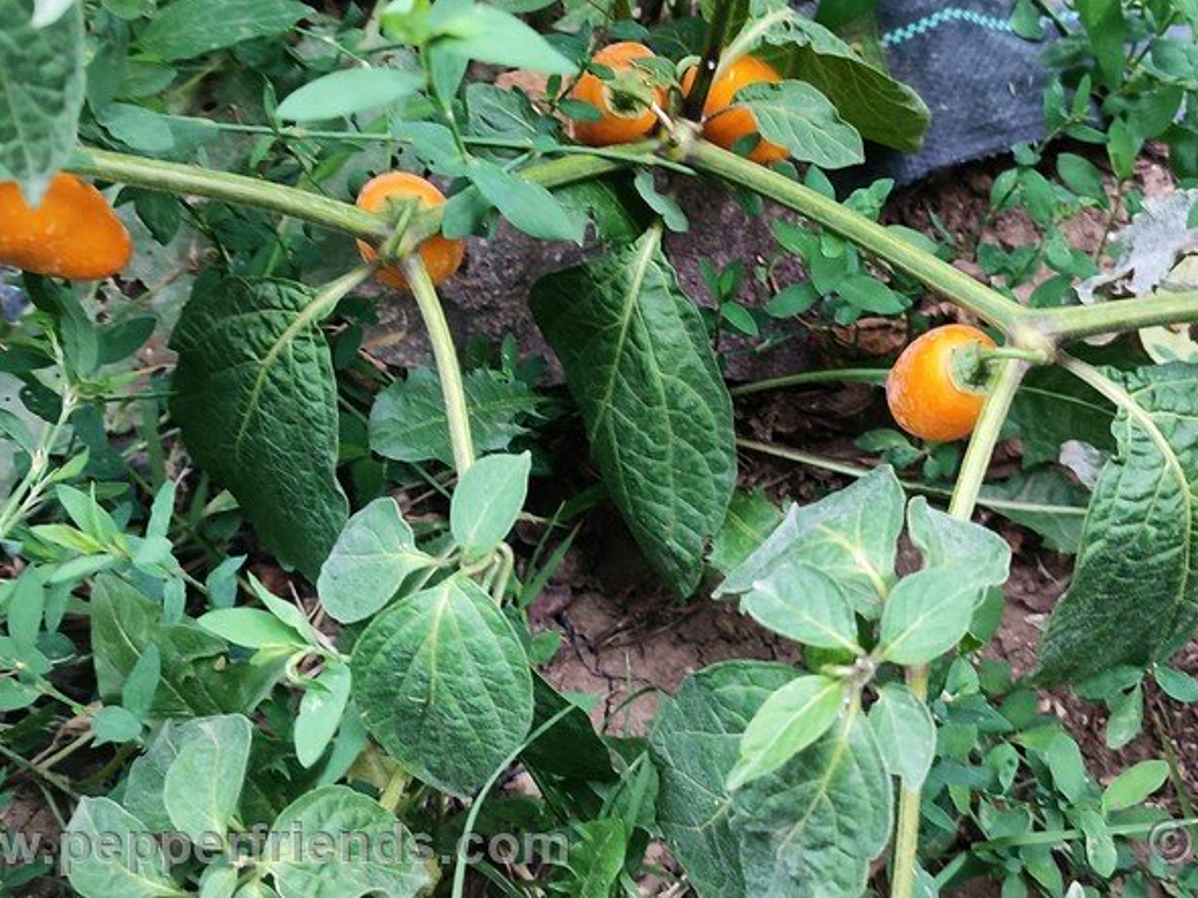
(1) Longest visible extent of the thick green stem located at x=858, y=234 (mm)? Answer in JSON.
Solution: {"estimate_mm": 77}
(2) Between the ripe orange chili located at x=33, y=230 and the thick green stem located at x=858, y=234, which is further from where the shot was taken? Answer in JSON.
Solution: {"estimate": "thick green stem"}
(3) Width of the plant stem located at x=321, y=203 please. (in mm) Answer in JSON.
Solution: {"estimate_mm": 5}
